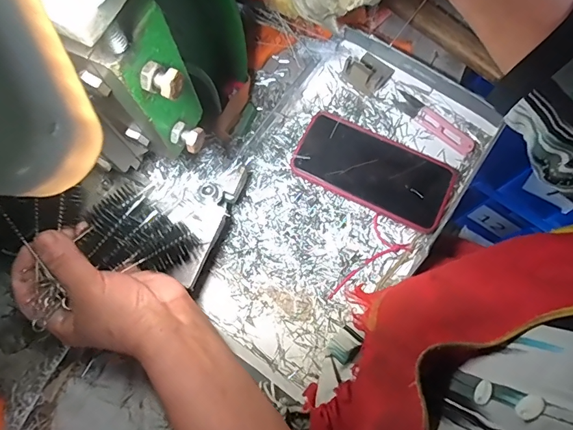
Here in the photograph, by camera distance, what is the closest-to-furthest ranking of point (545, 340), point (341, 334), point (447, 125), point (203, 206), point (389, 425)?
point (545, 340), point (389, 425), point (341, 334), point (203, 206), point (447, 125)

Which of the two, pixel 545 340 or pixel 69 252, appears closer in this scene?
pixel 545 340

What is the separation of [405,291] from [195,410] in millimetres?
164

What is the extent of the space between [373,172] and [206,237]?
182 mm

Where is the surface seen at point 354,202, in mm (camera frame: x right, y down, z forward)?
(70, -13, 428)

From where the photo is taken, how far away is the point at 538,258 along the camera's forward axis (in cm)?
22.6

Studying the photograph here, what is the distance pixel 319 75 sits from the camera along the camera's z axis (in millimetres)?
479

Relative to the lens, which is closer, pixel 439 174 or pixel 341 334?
pixel 341 334

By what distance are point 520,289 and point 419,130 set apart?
0.268 m

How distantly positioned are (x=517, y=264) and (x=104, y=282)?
0.858 ft

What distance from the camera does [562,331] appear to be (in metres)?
0.190

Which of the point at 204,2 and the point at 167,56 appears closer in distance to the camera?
the point at 167,56

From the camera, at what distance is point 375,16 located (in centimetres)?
49.5

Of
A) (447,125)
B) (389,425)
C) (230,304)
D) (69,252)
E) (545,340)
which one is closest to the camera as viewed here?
(545,340)

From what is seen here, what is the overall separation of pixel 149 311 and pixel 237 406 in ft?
0.286

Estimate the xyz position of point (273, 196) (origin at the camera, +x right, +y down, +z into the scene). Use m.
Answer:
(-0.013, -0.019, 0.418)

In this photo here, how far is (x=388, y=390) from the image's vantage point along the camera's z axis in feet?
0.898

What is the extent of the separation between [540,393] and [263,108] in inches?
14.87

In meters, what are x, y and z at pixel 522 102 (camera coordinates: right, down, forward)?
(0.180, -0.086, 0.315)

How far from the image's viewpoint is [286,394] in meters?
0.373

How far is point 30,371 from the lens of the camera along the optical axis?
0.384 m

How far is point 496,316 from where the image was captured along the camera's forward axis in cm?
22.6

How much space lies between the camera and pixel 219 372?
28.7 centimetres
